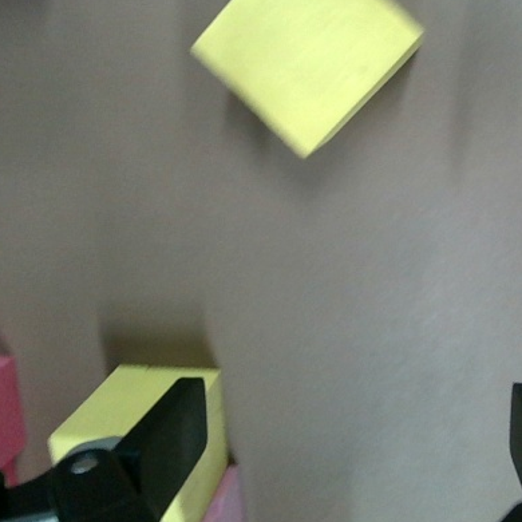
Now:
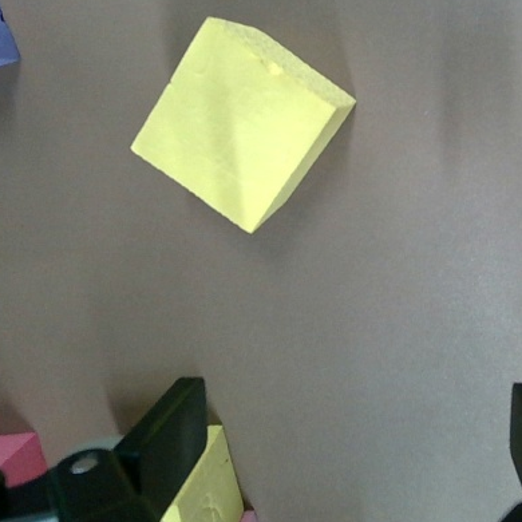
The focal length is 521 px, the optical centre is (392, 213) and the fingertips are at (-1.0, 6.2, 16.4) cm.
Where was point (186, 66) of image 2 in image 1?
out of view
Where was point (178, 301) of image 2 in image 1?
[195, 232]
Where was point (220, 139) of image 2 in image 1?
[290, 51]
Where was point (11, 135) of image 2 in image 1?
[41, 28]
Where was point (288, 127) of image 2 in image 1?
[364, 49]
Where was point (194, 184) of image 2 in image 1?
[254, 95]
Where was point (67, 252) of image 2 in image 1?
[82, 164]
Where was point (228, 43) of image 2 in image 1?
out of view
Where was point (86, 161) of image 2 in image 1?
[120, 67]
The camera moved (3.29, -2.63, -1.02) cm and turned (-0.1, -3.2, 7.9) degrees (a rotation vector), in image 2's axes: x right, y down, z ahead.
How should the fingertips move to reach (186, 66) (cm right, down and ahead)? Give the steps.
Match in image 1: out of view, so can't triangulate
Estimated depth ≈ 19.7 cm
Right of the camera = (x - centre x) * depth / focal length = (186 - 392) * 19.7 / 521 = -7.8 cm
Down from the camera = (y - centre y) * depth / focal length = (66 - 213) * 19.7 / 521 = -5.6 cm
From the fingertips = (right, down, depth) - fingertips = (-7.8, -5.6, 19.7) - (-1.0, 6.2, 16.4) = (-6.8, -11.8, 3.3) cm
Between the fingers? no
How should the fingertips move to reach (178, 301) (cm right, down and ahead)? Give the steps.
Match in image 1: (195, 232)
Lens distortion: small
Without the rotation = (195, 232) rotated by (0.1, 3.2, -7.9) degrees = (232, 255)
Parallax in x = 232 - 178 = 54 px
Pixels from centre = 232 - 392 = -160 px
Depth = (focal length * move right - pixels from centre * move ahead) / parallax = (521 * 3.29 - (-160) * (-1.02)) / 54 = (1714.09 - 163.2) / 54 = 1550.89 / 54 = 28.7 cm
Right of the camera = (x - centre x) * depth / focal length = (178 - 392) * 28.7 / 521 = -11.8 cm
Down from the camera = (y - centre y) * depth / focal length = (301 - 213) * 28.7 / 521 = 4.8 cm
From the fingertips = (right, down, depth) - fingertips = (-11.8, 4.8, 28.7) - (-1.0, 6.2, 16.4) = (-10.8, -1.4, 12.3) cm
Between the fingers? no
